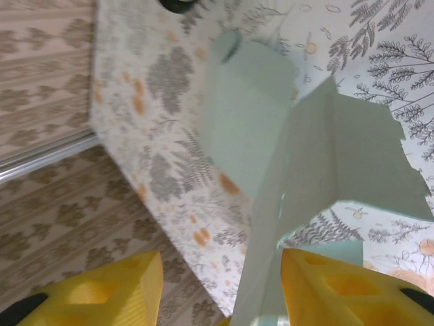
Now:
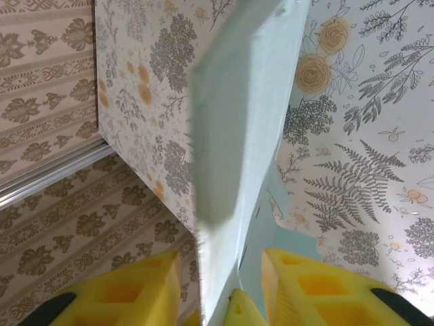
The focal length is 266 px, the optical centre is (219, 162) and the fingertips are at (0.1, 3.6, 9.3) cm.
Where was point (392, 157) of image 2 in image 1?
[354, 231]
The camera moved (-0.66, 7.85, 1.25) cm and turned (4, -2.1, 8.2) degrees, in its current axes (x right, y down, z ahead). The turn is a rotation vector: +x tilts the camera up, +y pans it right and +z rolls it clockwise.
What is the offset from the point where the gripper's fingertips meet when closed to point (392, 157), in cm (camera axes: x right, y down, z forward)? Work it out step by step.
Same point in image 1: (354, 231)
Lens distortion: small
Corrected for the turn = (354, 231) rotated by (-4, 2.1, -8.2) degrees = (379, 231)
Parallax in y = 231 − 157 = 74 px
Pixels from centre = 231 − 162 = 69 px
Depth = (focal length × move down − pixels from centre × move ahead) ÷ parallax = (266 × 7.85 − 69 × 1.25) ÷ 74 = (2088.1 − 86.25) ÷ 74 = 2001.85 ÷ 74 = 27.1 cm
Right of the camera ≈ 18.0 cm
Down from the camera ≈ -0.5 cm
From the fingertips = (right, down, depth) − fingertips = (18.0, -0.5, 27.1) − (0.1, 3.6, 9.3) = (17.9, -4.1, 17.8) cm
Would the fingertips close on that exact spot? no
